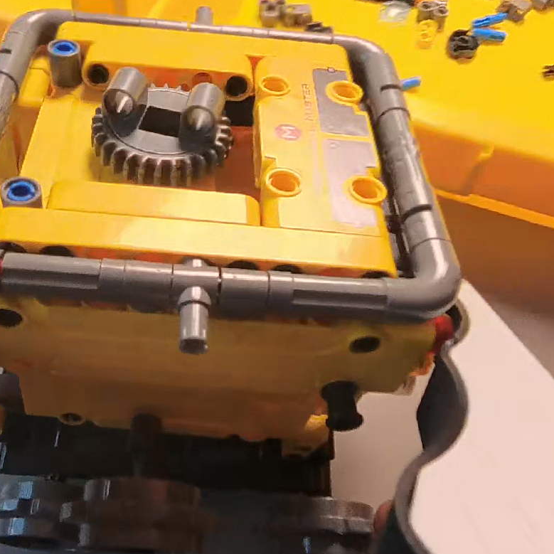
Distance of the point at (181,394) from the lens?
Roughly 123 millimetres.
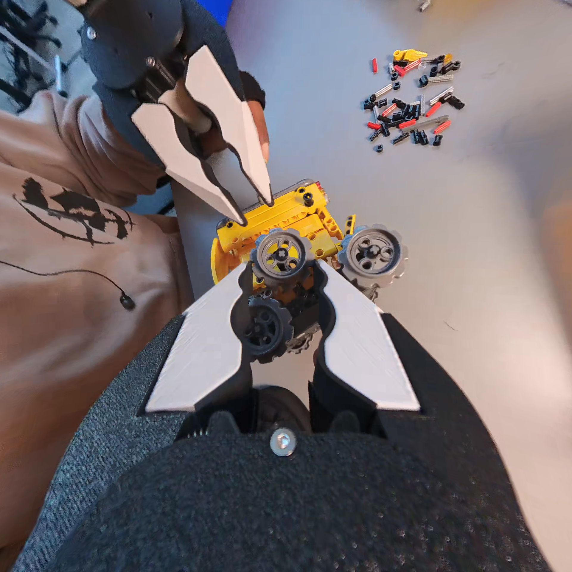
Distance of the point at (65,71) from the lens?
Roughly 2305 millimetres.
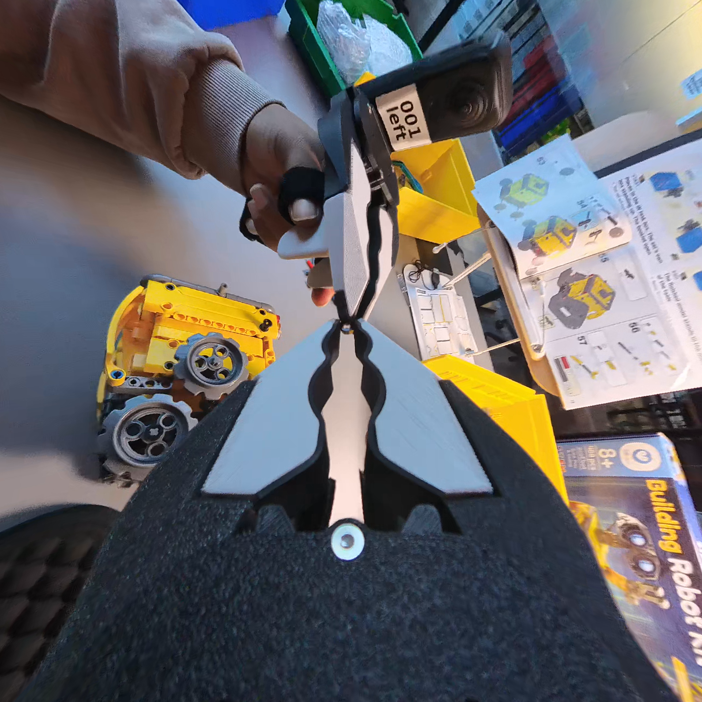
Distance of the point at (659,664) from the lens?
Roughly 354 millimetres.
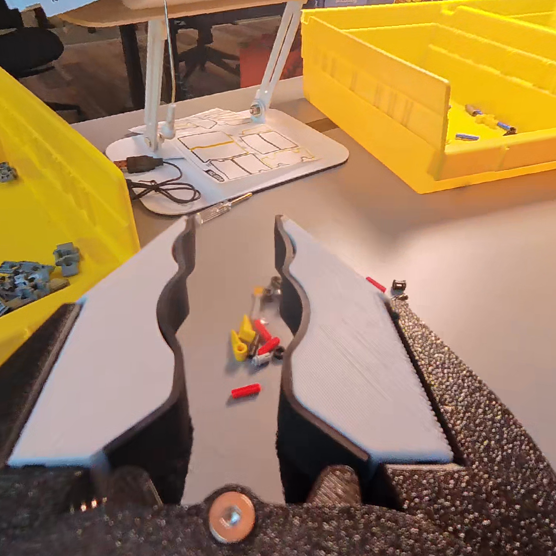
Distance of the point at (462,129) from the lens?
Roughly 485 millimetres.
